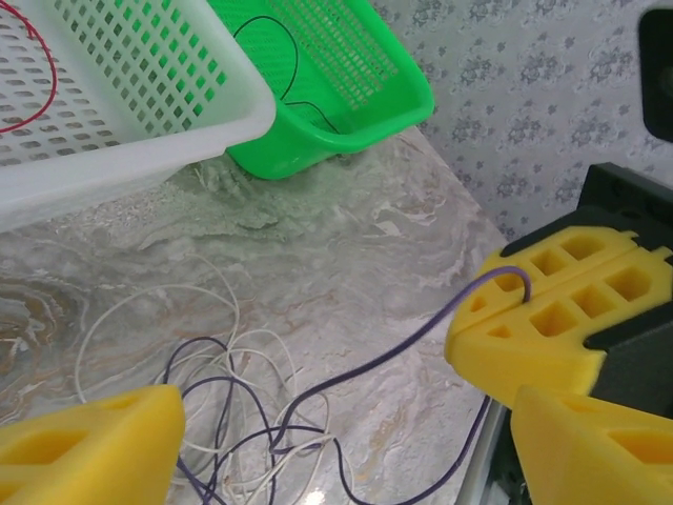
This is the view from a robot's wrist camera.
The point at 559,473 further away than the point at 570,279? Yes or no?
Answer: no
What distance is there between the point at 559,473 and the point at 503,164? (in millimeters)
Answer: Straight line: 639 mm.
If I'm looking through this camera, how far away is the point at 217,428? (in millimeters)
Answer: Roughly 246 mm from the viewpoint.
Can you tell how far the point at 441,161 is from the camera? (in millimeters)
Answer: The camera is 614 mm from the point at 441,161.
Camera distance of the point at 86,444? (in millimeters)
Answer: 65 mm from the camera.
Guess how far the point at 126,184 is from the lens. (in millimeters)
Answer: That's 250 mm.
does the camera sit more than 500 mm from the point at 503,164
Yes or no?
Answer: yes
